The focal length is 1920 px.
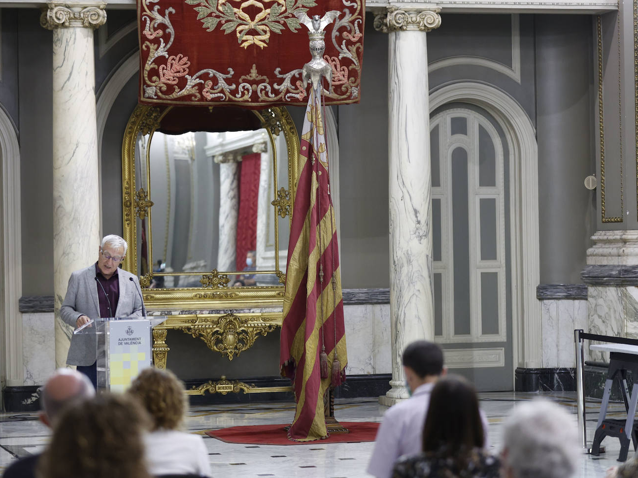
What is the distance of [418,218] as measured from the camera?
16.1m

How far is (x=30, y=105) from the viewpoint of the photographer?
57.1ft

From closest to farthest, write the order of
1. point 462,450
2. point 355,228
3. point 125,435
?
point 125,435 < point 462,450 < point 355,228

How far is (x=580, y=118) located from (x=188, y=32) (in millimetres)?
4916

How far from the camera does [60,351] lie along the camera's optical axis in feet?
50.4

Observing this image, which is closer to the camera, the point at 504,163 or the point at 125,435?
the point at 125,435

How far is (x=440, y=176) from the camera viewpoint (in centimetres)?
1897

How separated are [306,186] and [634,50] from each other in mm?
4376

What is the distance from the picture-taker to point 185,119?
18233 millimetres

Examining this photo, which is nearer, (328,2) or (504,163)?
(328,2)

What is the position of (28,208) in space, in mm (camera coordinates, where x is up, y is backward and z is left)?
(272, -17356, 2623)

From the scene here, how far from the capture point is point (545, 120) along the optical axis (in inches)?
741

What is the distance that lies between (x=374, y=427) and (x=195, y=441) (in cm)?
867

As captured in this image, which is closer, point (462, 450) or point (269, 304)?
point (462, 450)

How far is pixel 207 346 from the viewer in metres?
18.2

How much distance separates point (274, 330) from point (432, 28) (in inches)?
137

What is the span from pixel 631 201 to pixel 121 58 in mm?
4865

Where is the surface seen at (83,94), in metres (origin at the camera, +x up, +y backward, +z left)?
(1.16, -15.43, 1.89)

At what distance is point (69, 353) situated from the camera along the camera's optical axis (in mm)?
11123

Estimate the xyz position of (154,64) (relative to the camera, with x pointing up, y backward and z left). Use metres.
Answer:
(1.40, -15.37, 1.32)

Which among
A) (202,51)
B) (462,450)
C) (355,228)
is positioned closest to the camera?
(462,450)

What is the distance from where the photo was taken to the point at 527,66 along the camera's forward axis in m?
18.9

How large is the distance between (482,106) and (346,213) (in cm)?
186
